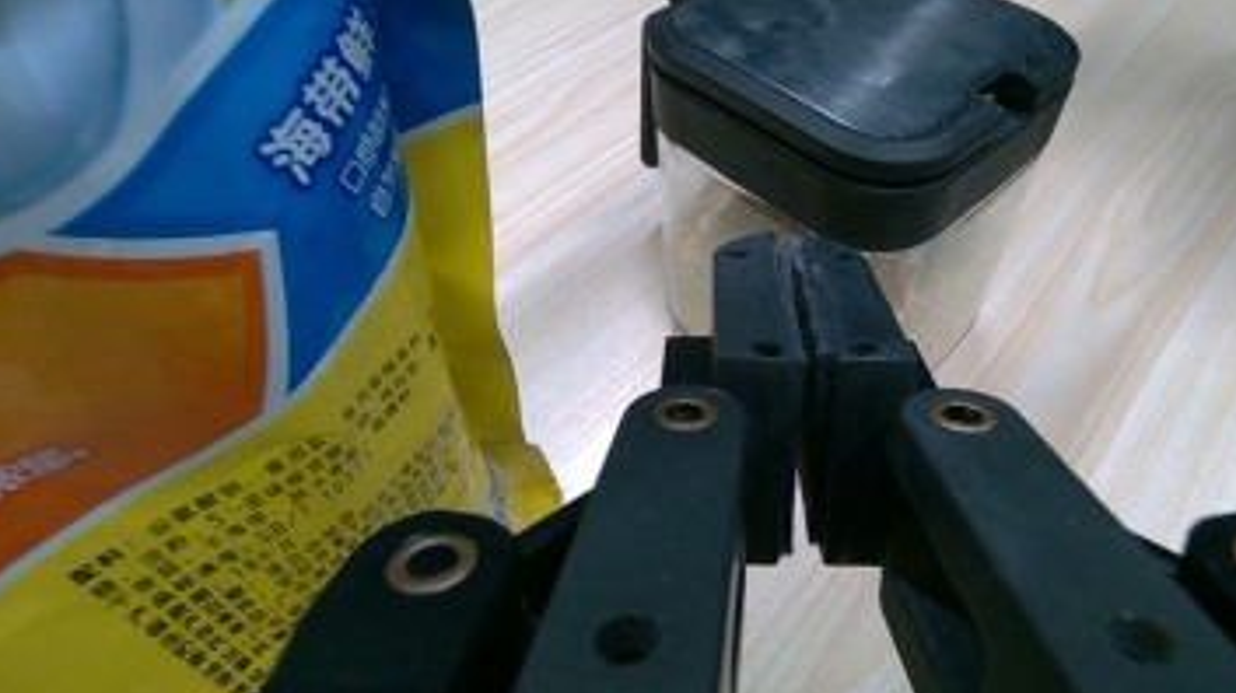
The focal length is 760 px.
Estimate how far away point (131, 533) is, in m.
0.07
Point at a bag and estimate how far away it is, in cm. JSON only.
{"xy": [215, 281], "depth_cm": 6.7}
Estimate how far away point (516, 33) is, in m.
0.33
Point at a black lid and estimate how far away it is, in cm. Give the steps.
Position in the image: (849, 47)
Opposite edges: (649, 20), (1034, 160)
Span in pixels = sqrt((1034 - 649)^2 + (160 - 20)^2) = 410 px
True span: about 8.6 cm
Depth = focal length * true span / span in pixels = 760 * 8.6 / 410 = 15.9 cm
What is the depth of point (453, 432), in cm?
10.8
